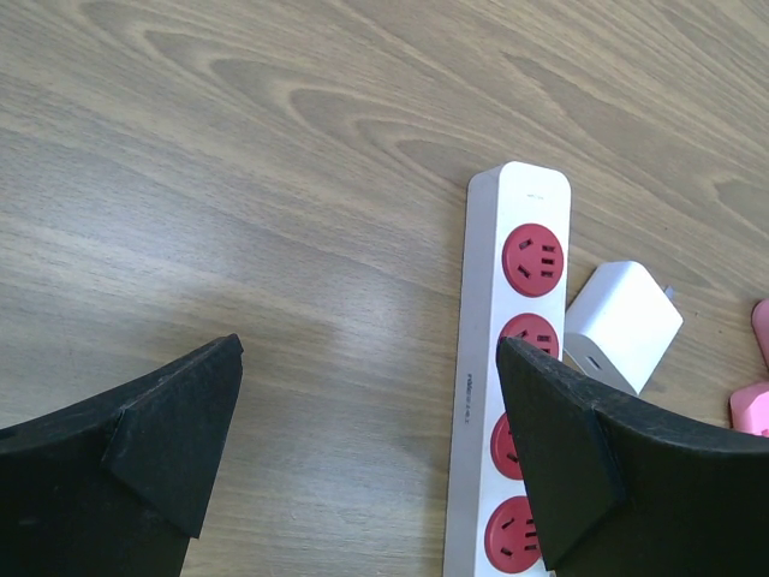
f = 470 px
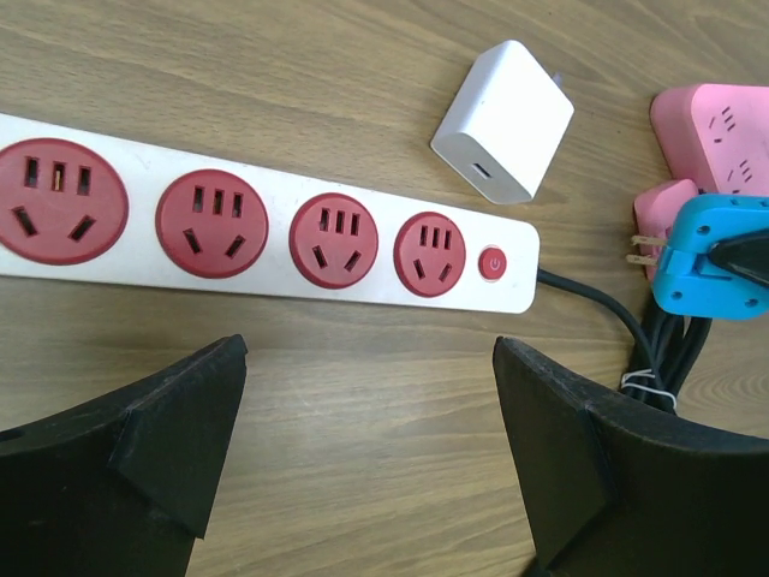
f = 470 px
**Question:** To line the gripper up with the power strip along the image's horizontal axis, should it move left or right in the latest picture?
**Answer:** Left.

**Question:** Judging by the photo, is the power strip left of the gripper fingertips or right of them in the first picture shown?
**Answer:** Right.

